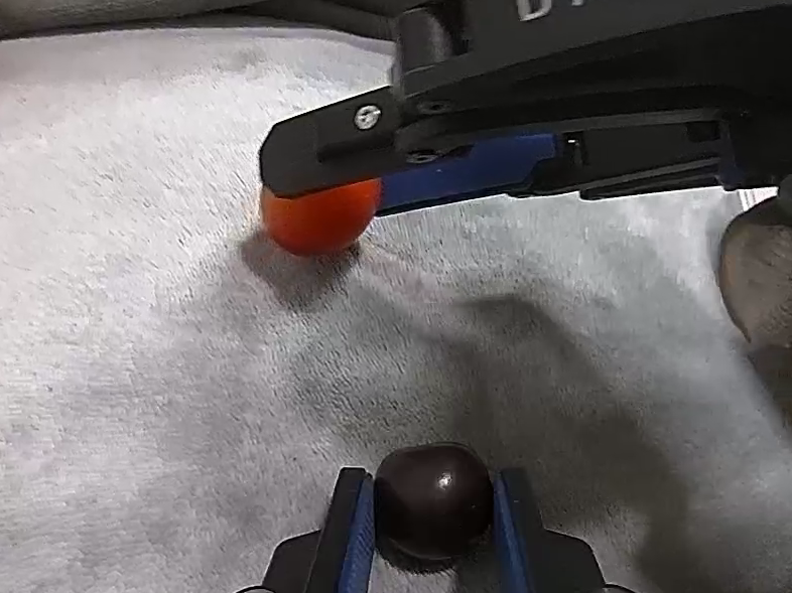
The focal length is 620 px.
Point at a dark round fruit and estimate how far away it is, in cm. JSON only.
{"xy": [431, 492], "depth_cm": 11.7}
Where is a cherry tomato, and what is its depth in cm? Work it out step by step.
Location: (331, 219)
Edge pixels: (263, 222), (374, 215)
Apparent size = √((374 − 263)² + (222 − 215)²) = 111 px
Actual size ≈ 2.9 cm
Depth = focal length × actual size ÷ apparent size = 620 × 2.9 ÷ 111 = 16.2 cm
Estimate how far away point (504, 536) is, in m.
0.10
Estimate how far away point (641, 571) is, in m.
0.14
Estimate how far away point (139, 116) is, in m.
0.19
